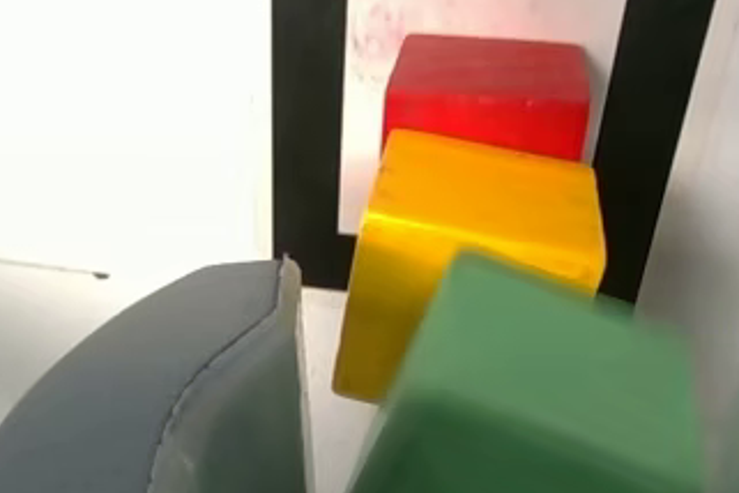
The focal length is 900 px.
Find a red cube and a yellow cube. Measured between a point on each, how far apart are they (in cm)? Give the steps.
Red cube: at (489, 102), depth ~ 17.4 cm
Yellow cube: at (461, 245), depth ~ 14.8 cm
Difference across the image ~ 3.3 cm
Depth difference = 17.4 - 14.8 = 2.6 cm
Distance = sqrt(difference across the image**2 + depth difference**2) = sqrt(3.3**2 + 2.6**2) = 4.2 cm
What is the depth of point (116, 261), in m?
0.26
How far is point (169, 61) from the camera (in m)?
0.23
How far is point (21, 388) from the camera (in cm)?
30.1
